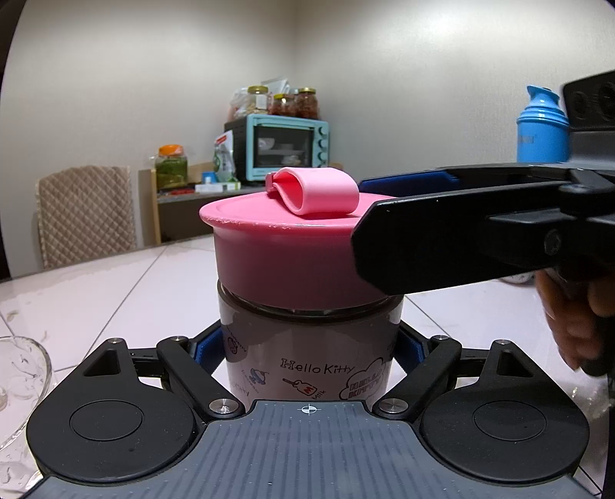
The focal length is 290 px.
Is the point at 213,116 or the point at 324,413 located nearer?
the point at 324,413

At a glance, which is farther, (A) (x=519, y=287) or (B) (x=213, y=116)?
(B) (x=213, y=116)

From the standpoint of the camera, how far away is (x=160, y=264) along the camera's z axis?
0.445m

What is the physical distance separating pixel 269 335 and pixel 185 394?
3.5 centimetres

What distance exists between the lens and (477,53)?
74.4 cm

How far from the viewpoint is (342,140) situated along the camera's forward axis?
1.302 meters

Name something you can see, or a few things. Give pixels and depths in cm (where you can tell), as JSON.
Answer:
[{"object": "wide pink screw cap", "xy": [285, 250], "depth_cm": 8.1}, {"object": "clear glass bowl", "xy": [19, 384]}, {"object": "white tiled table", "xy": [115, 292], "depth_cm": 33.3}, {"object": "padded chair", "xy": [85, 215], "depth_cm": 85.9}, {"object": "blue bottle", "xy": [542, 131], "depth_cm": 34.3}, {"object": "pink loop strap", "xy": [319, 192], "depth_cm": 9.6}]

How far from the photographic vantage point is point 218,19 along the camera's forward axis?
107.2 centimetres

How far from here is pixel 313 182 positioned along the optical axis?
9.7cm

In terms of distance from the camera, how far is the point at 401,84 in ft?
3.330

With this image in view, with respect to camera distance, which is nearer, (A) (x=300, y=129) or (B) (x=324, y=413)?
(B) (x=324, y=413)

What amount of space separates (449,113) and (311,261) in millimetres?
1112

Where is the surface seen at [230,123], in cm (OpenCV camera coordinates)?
(-37.2, -60.8, 120.8)

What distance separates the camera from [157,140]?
3.598 ft

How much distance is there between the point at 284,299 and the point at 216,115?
1418mm

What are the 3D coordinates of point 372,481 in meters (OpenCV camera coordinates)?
(0.011, 0.039, 0.037)

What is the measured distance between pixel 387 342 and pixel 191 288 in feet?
1.046

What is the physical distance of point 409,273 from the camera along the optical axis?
0.228 ft
